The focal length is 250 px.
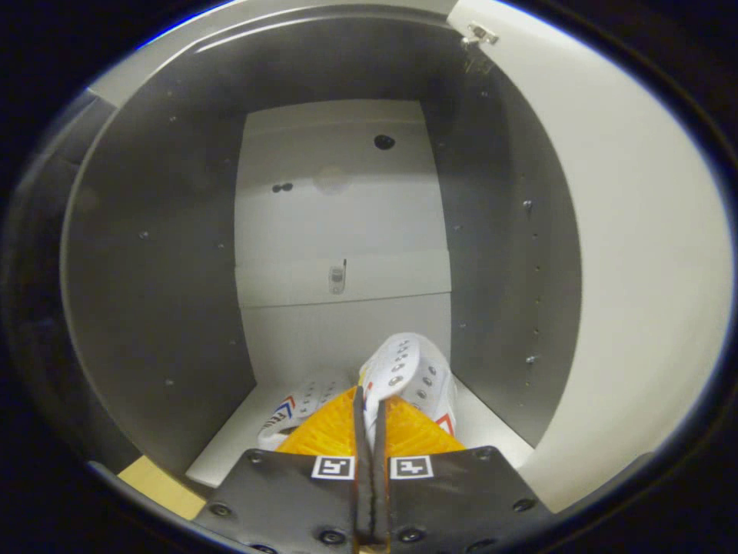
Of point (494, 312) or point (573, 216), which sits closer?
point (573, 216)

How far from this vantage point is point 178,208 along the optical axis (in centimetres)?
21.7

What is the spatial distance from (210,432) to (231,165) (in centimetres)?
45.1

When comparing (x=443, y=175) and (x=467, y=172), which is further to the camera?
(x=443, y=175)

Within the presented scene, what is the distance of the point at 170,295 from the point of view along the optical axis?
0.661 feet

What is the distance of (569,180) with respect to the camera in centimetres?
12.1

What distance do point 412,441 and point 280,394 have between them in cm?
32.7

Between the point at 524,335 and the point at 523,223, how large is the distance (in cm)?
11.8

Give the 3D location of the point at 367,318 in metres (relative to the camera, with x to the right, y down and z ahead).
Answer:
(-0.002, 0.072, 0.376)

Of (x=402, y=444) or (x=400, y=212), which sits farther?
(x=400, y=212)

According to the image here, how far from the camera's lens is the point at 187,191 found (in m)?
0.231

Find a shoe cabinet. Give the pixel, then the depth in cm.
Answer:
(343, 231), 37.4 cm

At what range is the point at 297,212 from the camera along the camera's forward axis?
0.370m

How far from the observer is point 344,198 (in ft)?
1.237

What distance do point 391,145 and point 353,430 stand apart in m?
0.455

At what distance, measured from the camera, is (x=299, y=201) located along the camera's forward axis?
37.1 cm

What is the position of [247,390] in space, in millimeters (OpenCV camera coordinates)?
(-194, 203, 327)

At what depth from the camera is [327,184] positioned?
0.376 meters
